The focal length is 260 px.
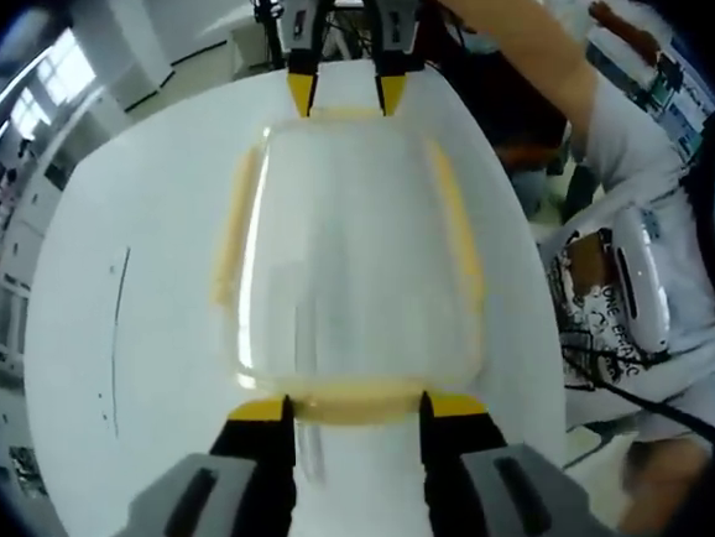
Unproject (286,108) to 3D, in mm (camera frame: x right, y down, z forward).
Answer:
(-122, -279, 380)

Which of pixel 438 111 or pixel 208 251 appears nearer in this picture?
pixel 208 251

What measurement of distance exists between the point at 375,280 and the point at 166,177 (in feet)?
1.316

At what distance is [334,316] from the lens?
0.187m

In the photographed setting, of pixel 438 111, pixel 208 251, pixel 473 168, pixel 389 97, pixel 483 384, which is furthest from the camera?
pixel 438 111

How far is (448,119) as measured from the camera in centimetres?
35.5

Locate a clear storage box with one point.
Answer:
[358, 251]

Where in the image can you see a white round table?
(110, 225)

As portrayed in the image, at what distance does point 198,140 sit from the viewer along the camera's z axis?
0.367 metres

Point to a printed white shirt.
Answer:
(599, 319)

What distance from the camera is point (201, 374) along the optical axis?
22.1 centimetres

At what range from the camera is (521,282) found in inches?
9.79

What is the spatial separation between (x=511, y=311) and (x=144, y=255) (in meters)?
0.473

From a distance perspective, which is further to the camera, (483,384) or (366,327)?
(483,384)

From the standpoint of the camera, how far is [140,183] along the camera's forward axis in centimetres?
34.1

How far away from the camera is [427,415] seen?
85 mm

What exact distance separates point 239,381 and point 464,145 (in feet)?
1.360

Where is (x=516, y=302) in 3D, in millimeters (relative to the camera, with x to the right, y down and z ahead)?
(171, 36, 240)

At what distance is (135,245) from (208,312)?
7.80 inches

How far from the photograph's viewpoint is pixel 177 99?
1846mm

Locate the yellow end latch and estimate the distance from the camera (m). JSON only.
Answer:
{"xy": [358, 402], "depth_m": 0.107}
